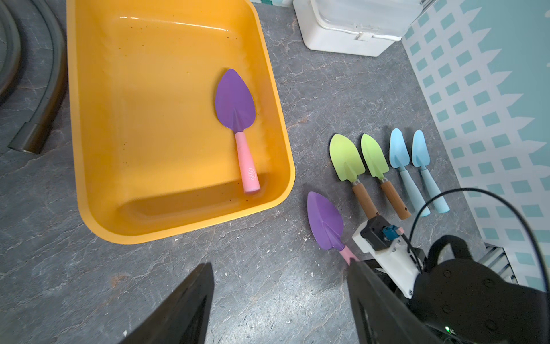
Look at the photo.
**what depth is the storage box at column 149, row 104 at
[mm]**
approximately 298mm

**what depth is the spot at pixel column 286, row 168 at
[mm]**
approximately 294mm

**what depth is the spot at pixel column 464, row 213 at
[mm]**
approximately 535mm

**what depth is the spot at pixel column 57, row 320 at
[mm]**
approximately 215mm

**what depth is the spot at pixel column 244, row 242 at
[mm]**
approximately 306mm

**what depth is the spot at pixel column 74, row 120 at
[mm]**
approximately 205mm

